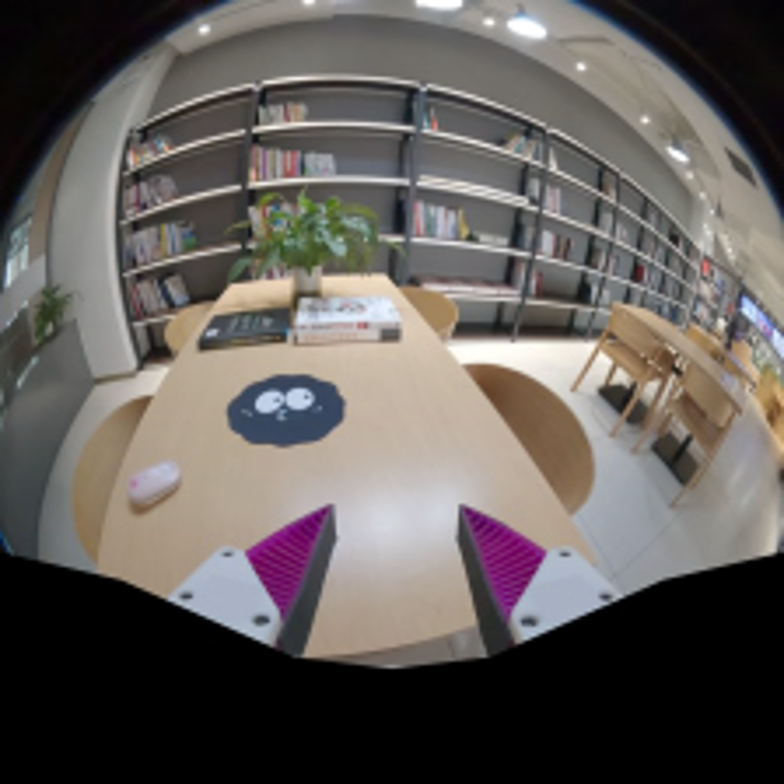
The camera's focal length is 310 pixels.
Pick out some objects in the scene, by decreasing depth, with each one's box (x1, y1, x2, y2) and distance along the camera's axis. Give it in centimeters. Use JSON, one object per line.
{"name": "wooden chair", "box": [570, 304, 676, 438], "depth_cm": 181.8}
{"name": "white book", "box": [164, 273, 189, 308], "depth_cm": 181.2}
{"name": "wooden chair", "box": [399, 287, 458, 343], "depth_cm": 115.3}
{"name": "wooden chair", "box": [164, 301, 214, 354], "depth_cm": 91.5}
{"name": "white book", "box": [294, 298, 402, 332], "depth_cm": 76.7}
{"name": "green potted plant", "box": [228, 189, 402, 301], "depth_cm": 76.1}
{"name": "black book", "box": [200, 308, 290, 350], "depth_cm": 72.7}
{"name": "white book", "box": [294, 329, 402, 346], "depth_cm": 72.5}
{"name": "wooden chair", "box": [466, 364, 595, 514], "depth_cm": 64.1}
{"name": "black mouse pad", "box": [228, 374, 346, 448], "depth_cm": 51.7}
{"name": "pink computer mouse", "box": [130, 462, 182, 508], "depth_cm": 32.9}

